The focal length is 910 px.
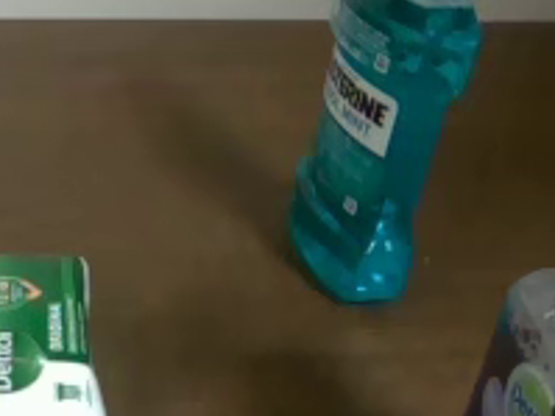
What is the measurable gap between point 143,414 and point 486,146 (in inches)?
11.61

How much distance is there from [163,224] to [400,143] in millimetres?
118

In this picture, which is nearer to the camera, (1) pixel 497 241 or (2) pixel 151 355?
(2) pixel 151 355

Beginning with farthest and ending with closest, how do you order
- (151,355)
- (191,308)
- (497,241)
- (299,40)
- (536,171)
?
(299,40) → (536,171) → (497,241) → (191,308) → (151,355)

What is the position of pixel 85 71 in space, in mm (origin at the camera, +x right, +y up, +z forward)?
(-118, 84, 548)

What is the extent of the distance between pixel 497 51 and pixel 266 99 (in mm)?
202

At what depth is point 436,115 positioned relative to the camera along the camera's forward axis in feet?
1.214

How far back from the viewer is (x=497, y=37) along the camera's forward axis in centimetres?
70.0

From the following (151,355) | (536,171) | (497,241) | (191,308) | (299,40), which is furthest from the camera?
(299,40)

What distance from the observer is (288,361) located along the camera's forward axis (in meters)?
0.370

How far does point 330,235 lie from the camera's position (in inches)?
15.87

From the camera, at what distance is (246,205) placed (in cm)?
45.6

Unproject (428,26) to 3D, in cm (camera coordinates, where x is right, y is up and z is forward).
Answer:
(5.2, 6.5, 34.3)

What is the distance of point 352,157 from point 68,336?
0.476 ft

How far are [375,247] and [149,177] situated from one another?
12.5cm

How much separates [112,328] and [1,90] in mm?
210

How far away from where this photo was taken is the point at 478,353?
397mm

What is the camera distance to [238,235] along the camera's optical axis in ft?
1.424

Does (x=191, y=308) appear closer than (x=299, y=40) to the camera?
Yes

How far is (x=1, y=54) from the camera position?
553 millimetres

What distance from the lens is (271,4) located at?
2.152 ft

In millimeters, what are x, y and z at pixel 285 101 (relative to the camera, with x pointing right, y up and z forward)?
(3, 64, 558)
